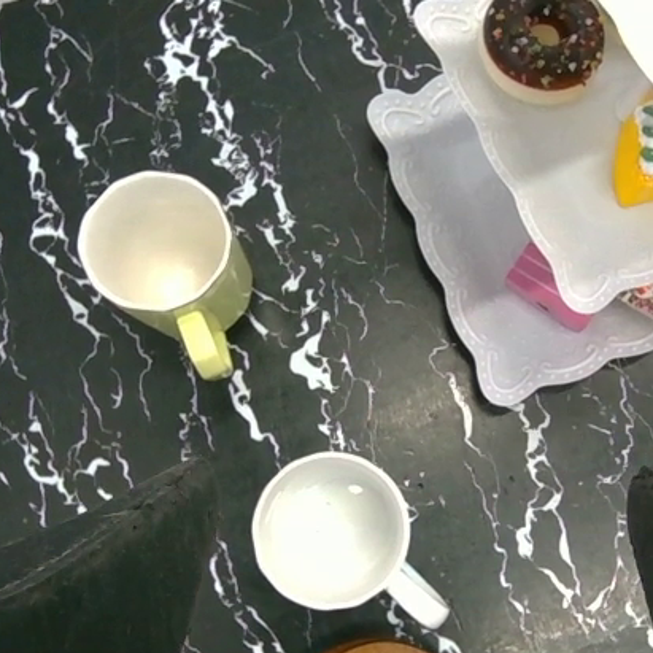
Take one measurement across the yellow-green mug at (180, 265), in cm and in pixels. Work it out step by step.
Real size ~ 7.6 cm
Edge pixels: (137, 318), (223, 214)
Size in the image = sqrt((223 - 137)**2 + (318 - 214)**2) = 135 px
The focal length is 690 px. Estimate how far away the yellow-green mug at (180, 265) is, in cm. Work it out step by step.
Distance = focal length * real size / size in the image = 690 * 7.6 / 135 = 38.8 cm
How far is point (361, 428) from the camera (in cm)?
48.4
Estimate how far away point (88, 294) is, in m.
0.486
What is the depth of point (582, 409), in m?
0.496
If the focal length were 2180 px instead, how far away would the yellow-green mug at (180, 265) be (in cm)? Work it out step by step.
Distance = focal length * real size / size in the image = 2180 * 7.6 / 135 = 122.7 cm
